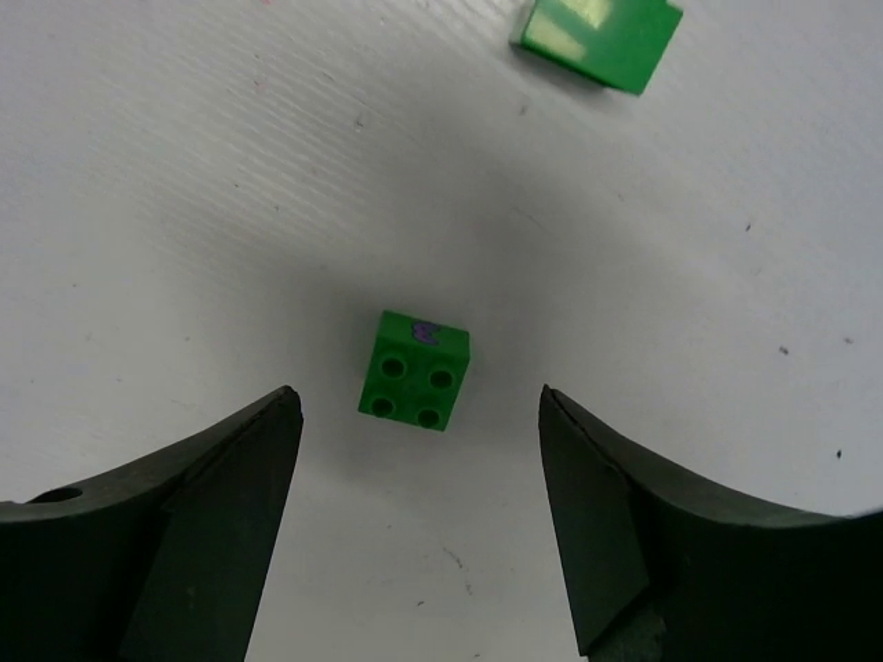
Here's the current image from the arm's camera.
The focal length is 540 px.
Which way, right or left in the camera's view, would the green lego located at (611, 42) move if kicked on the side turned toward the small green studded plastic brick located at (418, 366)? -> right
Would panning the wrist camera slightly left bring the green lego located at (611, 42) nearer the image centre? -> no
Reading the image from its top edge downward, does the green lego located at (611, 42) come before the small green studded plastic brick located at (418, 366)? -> yes
